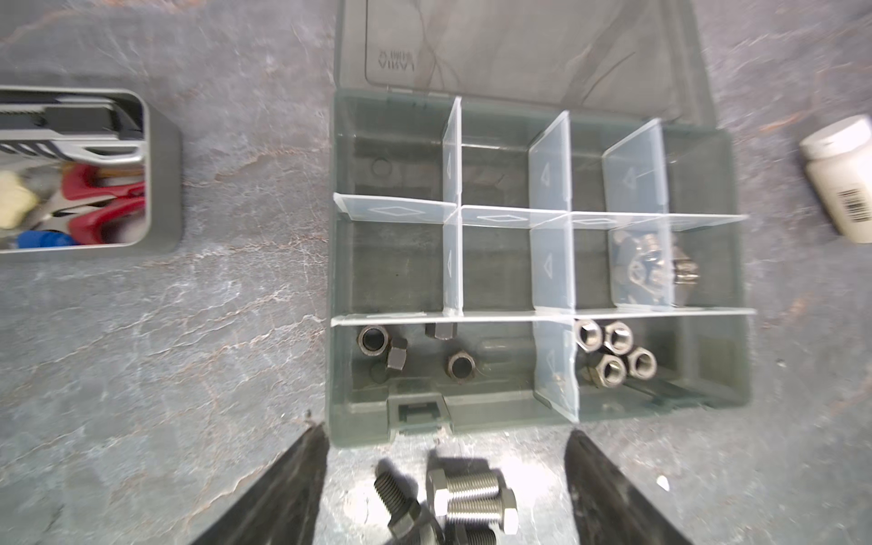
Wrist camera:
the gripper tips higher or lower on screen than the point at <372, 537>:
higher
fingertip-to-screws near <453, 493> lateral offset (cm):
0.6 right
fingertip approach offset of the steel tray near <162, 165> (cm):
13.0
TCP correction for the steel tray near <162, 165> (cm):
17.1 left / 5.8 up
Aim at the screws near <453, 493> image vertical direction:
down
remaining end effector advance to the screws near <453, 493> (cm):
5.8
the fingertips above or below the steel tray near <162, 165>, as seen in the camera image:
below
